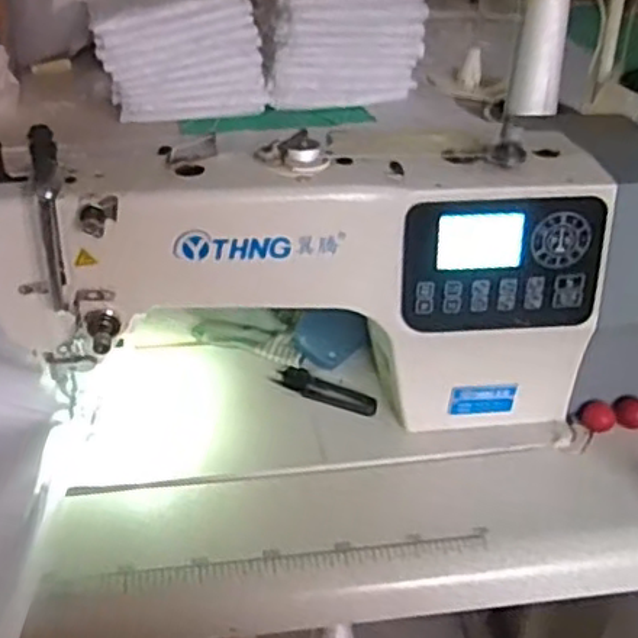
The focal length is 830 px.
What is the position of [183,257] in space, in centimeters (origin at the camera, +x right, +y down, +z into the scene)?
(-9.8, -4.4, 58.9)

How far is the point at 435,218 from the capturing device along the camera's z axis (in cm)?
58.7

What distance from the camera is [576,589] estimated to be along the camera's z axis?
613 mm

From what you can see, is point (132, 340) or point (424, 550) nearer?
point (424, 550)

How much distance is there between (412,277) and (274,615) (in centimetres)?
25.7

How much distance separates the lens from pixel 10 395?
0.695 m

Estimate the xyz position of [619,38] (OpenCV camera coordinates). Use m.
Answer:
(0.327, -0.305, 0.891)

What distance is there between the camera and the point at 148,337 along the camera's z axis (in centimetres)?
80.0

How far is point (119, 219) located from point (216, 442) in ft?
0.734

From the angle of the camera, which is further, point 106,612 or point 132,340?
point 132,340

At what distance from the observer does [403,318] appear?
0.626 metres

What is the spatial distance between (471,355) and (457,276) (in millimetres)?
121

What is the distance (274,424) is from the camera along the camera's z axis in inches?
27.85

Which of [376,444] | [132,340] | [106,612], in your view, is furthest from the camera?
[132,340]

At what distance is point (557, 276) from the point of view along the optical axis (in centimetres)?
62.1

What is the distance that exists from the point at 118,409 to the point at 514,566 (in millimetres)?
346

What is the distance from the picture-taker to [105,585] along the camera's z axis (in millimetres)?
573

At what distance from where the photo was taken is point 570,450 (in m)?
0.697

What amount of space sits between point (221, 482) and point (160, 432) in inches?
3.07

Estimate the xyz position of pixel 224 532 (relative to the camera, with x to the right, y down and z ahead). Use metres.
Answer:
(-0.070, 0.156, 0.612)

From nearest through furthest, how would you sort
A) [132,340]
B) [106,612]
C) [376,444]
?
[106,612] < [376,444] < [132,340]

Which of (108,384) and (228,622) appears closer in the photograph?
(228,622)

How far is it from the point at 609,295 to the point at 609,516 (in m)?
0.166
